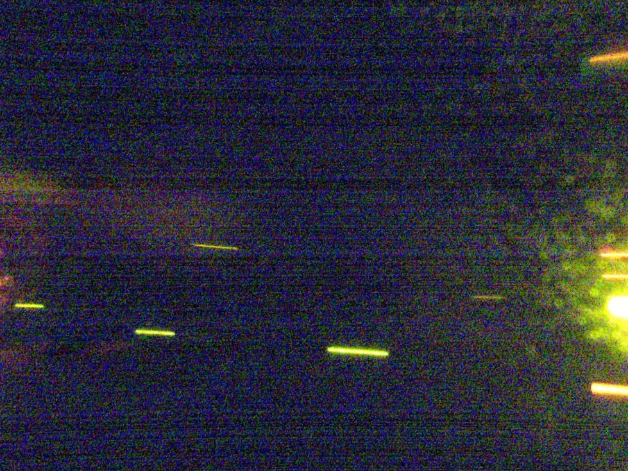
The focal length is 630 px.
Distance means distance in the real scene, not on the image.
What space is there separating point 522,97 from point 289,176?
2692 millimetres

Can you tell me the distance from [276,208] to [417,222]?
1.67 metres

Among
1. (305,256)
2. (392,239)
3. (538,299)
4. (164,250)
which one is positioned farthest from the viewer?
(164,250)

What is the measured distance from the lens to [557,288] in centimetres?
568

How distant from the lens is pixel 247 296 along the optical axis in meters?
7.10

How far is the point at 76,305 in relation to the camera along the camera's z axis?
29.0 feet

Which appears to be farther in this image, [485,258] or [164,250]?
[164,250]

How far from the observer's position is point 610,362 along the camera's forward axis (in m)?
4.61

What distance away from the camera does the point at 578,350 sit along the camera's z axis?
4786mm

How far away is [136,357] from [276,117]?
192 inches

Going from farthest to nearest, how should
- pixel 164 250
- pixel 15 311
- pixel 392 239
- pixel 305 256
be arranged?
pixel 15 311 > pixel 164 250 > pixel 305 256 > pixel 392 239

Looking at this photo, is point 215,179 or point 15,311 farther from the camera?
point 15,311

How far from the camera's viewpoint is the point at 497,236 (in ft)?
16.9

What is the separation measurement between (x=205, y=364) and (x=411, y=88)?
5260 millimetres

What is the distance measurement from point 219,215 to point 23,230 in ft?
15.4

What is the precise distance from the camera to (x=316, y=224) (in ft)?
20.8

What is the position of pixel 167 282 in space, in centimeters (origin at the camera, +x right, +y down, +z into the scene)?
(-177, 54, 779)

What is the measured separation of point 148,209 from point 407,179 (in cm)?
364

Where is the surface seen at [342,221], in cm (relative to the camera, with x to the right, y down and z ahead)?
(28, -14, 612)

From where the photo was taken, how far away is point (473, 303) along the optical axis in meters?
5.20

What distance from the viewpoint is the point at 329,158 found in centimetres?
622

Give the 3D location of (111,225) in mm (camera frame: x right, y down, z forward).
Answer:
(-2736, -125, 8761)

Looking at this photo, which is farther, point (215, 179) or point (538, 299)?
point (215, 179)
